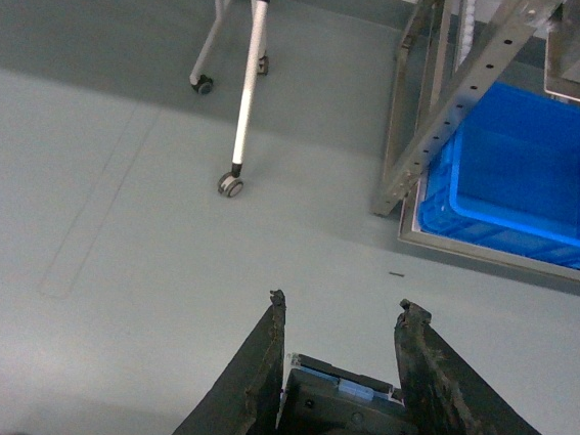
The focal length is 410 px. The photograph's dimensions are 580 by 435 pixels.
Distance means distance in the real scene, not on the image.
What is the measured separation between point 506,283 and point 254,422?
1.236 meters

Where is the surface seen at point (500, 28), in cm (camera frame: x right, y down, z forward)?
(30.5, -27.5, 58.5)

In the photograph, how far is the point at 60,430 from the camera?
2.869ft

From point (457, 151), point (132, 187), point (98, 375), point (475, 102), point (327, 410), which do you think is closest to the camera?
point (327, 410)

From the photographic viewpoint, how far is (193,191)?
1133 millimetres

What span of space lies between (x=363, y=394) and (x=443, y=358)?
1.9 cm

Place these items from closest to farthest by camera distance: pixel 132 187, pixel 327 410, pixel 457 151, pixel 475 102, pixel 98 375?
1. pixel 327 410
2. pixel 475 102
3. pixel 457 151
4. pixel 98 375
5. pixel 132 187

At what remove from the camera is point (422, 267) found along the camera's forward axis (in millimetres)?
1117

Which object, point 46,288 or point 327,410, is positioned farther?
point 46,288

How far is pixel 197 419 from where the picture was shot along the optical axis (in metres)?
0.064

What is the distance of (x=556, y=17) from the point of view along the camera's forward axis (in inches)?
21.18

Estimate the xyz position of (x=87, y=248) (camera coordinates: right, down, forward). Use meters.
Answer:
(-0.511, 0.078, 1.039)

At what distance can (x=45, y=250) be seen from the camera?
1.027 meters

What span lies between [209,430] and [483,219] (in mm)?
826

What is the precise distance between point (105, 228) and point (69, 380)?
36.8 centimetres

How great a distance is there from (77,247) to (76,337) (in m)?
0.224

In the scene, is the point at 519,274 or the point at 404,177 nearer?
the point at 404,177

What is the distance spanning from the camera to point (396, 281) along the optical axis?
3.583ft

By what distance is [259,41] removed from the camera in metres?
0.951

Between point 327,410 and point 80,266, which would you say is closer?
point 327,410

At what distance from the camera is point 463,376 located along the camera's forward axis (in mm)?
72

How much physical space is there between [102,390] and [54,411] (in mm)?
102

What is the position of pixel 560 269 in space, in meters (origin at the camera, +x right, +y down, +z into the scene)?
(0.634, 0.123, 0.933)
